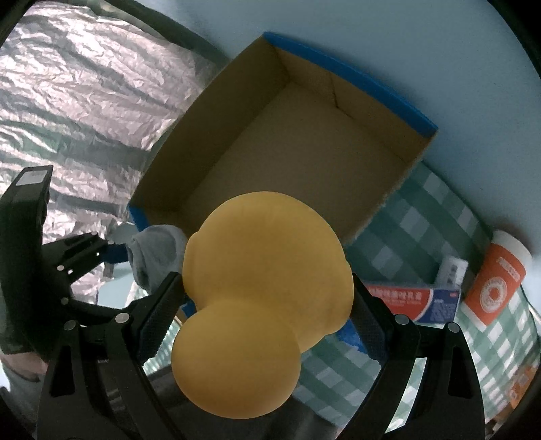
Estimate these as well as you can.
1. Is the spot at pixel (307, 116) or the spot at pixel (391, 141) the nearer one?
The spot at pixel (391, 141).
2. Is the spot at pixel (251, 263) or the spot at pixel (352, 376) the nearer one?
The spot at pixel (251, 263).
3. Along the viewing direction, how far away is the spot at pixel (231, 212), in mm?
Around 100 mm.
